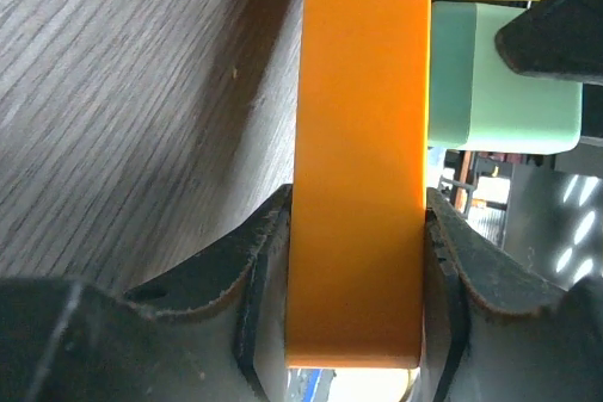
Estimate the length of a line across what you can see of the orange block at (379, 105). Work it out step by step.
Real size ≈ 3.1 cm
Opposite edges: (296, 103), (427, 107)
Apparent size = √((427 − 296)² + (107 − 103)²) = 131 px
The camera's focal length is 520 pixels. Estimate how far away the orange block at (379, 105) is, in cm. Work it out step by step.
Depth = focal length × real size / apparent size = 520 × 3.1 / 131 = 12.3 cm
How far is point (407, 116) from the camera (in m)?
0.121
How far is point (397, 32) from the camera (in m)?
0.123
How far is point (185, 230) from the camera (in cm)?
12.8
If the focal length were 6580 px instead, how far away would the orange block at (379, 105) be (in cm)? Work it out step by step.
Depth = focal length × real size / apparent size = 6580 × 3.1 / 131 = 155.7 cm
